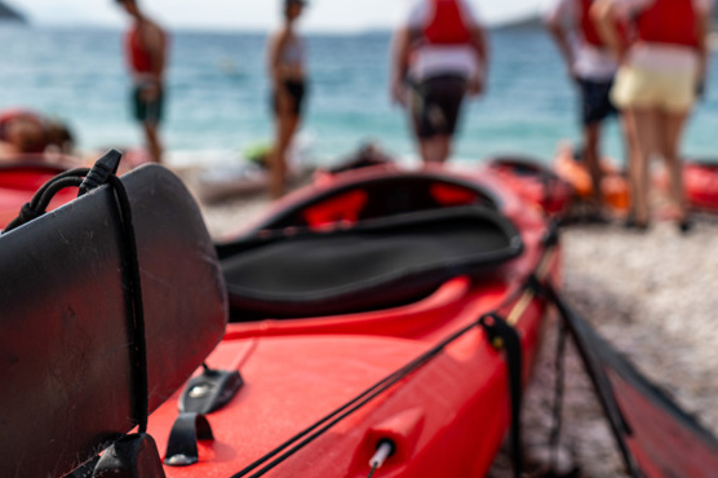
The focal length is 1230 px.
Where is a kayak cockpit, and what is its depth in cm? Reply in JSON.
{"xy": [366, 248], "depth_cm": 186.7}
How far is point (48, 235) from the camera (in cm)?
90.5
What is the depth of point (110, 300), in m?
0.955
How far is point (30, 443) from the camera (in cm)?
88.5
